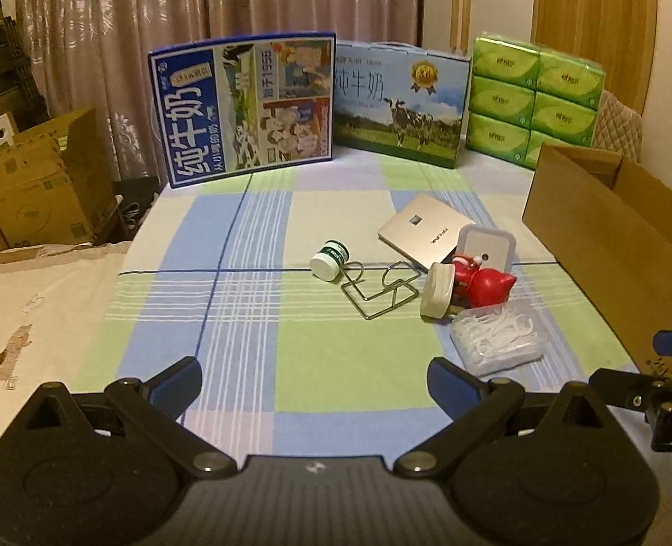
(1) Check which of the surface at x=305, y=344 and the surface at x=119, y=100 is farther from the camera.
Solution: The more distant is the surface at x=119, y=100.
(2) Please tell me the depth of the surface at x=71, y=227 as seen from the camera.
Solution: About 87.7 centimeters from the camera.
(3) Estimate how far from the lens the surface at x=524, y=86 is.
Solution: 52.6 centimeters, roughly.
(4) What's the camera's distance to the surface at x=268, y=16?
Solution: It's 114.5 centimeters away.
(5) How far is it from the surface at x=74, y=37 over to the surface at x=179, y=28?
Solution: approx 53.7 centimeters
